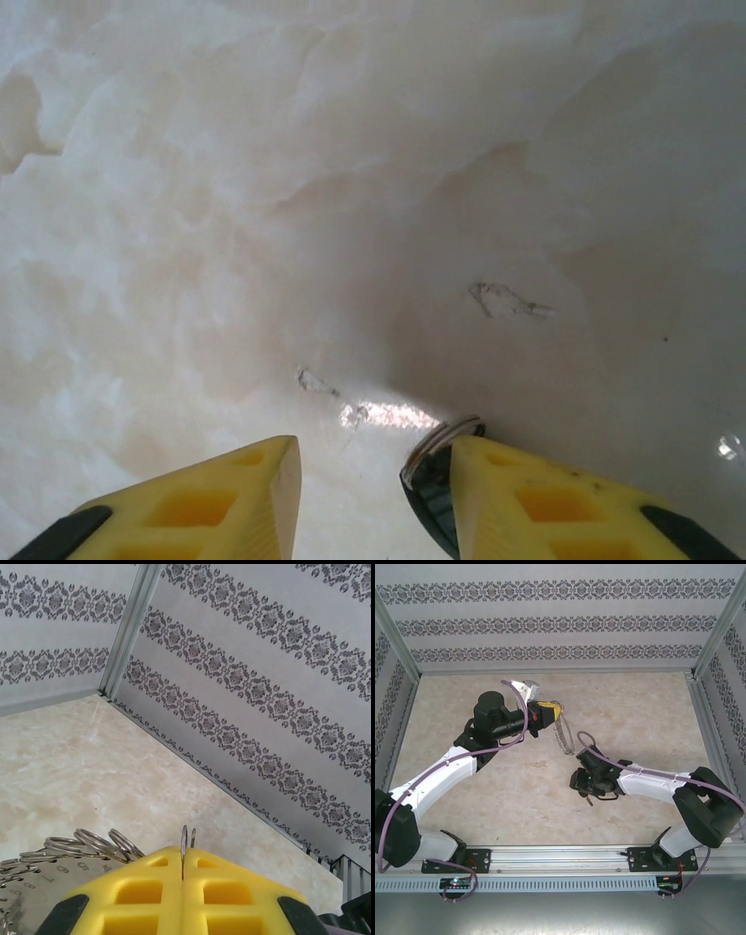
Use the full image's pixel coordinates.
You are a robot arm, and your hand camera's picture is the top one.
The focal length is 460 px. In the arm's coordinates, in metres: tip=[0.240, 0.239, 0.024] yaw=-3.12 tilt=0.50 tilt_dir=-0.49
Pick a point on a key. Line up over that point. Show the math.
Key: pixel (431, 496)
Going straight down, the gripper lands at: (405, 422)
Gap right in the image ≈ 0.009 m
Gap up in the image ≈ -0.014 m
Image right, in the arm's axes = (cos(yaw), sin(yaw)) = (cos(-3.12), sin(-3.12)) = (-1.000, -0.022)
Image up, in the arm's axes = (-sin(yaw), cos(yaw)) = (0.022, -1.000)
Move = gap right · image right + gap up · image up = 0.009 · (-1.000, -0.022) + (-0.014) · (0.022, -1.000) = (-0.009, 0.014) m
Goal = tip + move = (0.240, 0.239) + (-0.009, 0.014) = (0.231, 0.253) m
Distance to move = √((-0.009)² + 0.014²) = 0.017 m
Lined up before the move (within 0.02 m)? 0.017 < 0.02, so yes
